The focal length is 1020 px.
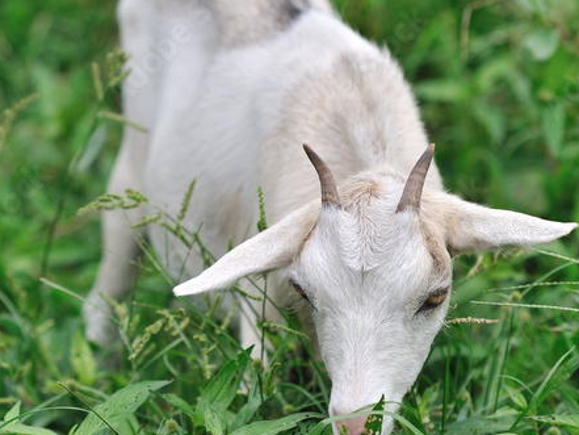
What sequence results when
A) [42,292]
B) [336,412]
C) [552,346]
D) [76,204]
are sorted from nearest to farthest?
[336,412]
[552,346]
[42,292]
[76,204]

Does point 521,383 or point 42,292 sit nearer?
point 521,383

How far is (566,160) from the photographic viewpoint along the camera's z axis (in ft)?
15.8

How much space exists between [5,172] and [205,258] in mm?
2694

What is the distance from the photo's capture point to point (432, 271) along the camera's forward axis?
3.04 m

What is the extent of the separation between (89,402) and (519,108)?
3.20 m

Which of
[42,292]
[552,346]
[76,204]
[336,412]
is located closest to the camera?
[336,412]

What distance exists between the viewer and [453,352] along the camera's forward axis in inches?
145

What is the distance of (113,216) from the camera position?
468 cm

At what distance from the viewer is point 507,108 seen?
19.0ft

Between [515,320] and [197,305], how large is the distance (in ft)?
4.36

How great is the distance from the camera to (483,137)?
18.1ft

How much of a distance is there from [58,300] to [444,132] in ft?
7.49

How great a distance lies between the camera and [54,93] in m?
6.11

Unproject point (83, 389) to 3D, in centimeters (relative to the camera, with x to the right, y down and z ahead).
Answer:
(-74, 62, 362)

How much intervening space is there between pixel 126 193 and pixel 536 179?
2.61m

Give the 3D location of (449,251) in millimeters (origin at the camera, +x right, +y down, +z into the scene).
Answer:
(507, 110, 3266)

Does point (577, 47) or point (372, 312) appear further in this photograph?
point (577, 47)

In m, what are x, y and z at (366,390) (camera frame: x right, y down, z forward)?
(0.22, 0.49, 2.89)

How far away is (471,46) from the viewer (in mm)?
5794

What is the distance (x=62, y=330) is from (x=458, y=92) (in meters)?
2.38

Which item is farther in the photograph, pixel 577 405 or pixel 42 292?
pixel 42 292

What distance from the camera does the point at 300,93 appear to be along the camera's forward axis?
12.8ft
